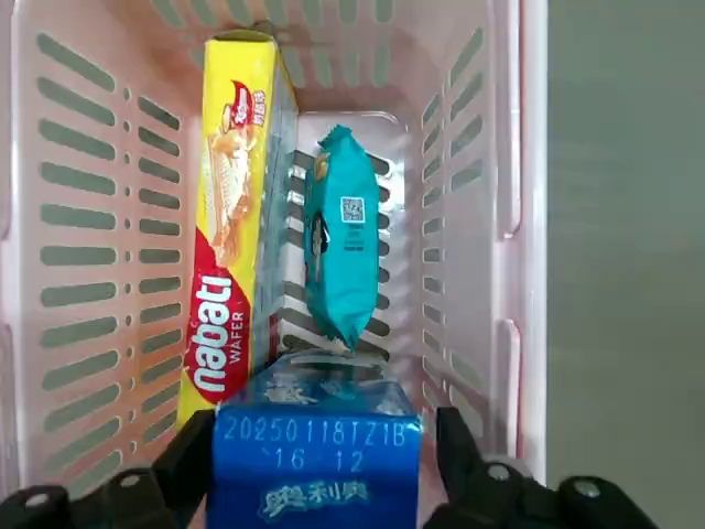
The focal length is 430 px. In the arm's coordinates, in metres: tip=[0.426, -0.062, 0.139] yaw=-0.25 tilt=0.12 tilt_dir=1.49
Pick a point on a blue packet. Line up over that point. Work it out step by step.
Blue packet: pixel (317, 459)
Going straight down, the gripper lands at: (330, 415)
Gap right in the picture: about 0.000 m
Gap up in the picture: about 0.002 m
Picture right, in the arm's axes = (cos(yaw), sin(yaw)) = (cos(-0.25), sin(-0.25)) = (0.969, -0.247)
Picture up, in the arm's axes = (-sin(yaw), cos(yaw)) = (0.247, 0.969)
Move = gap right * picture right + gap up * picture up = 0.000 * (0.969, -0.247) + 0.002 * (0.247, 0.969) = (0.000, 0.002) m
Target = tip + move = (0.426, -0.062) + (0.000, 0.002) = (0.426, -0.060) m
Length of the move = sqrt(0.000^2 + 0.002^2) = 0.002 m
Lined up before moving (within 0.02 m)? 0.002 < 0.02, so yes
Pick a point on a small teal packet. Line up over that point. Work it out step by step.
Small teal packet: pixel (342, 247)
Going straight down, the gripper lands at: (330, 415)
Gap right in the picture: about 0.000 m
Gap up in the picture: about 0.066 m
Picture right, in the arm's axes = (cos(yaw), sin(yaw)) = (cos(-0.25), sin(-0.25)) = (0.969, -0.247)
Picture up, in the arm's axes = (-sin(yaw), cos(yaw)) = (0.247, 0.969)
Move = gap right * picture right + gap up * picture up = 0.000 * (0.969, -0.247) + 0.066 * (0.247, 0.969) = (0.016, 0.064) m
Target = tip + move = (0.426, -0.062) + (0.016, 0.064) = (0.442, 0.002) m
Length of the move = sqrt(0.016^2 + 0.064^2) = 0.066 m
Lined up before moving (within 0.02 m)? 0.066 >= 0.02, so no
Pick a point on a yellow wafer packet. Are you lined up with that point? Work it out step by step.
Yellow wafer packet: pixel (236, 220)
Going straight down, the gripper lands at: (330, 415)
Gap right in the picture: about -0.046 m
Gap up in the picture: about 0.076 m
Picture right, in the arm's axes = (cos(yaw), sin(yaw)) = (cos(-0.25), sin(-0.25)) = (0.969, -0.247)
Picture up, in the arm's axes = (-sin(yaw), cos(yaw)) = (0.247, 0.969)
Move = gap right * picture right + gap up * picture up = -0.046 * (0.969, -0.247) + 0.076 * (0.247, 0.969) = (-0.026, 0.085) m
Target = tip + move = (0.426, -0.062) + (-0.026, 0.085) = (0.400, 0.023) m
Length of the move = sqrt((-0.026)^2 + 0.085^2) = 0.089 m
Lined up (within 0.02 m)? 0.089 >= 0.02, so no
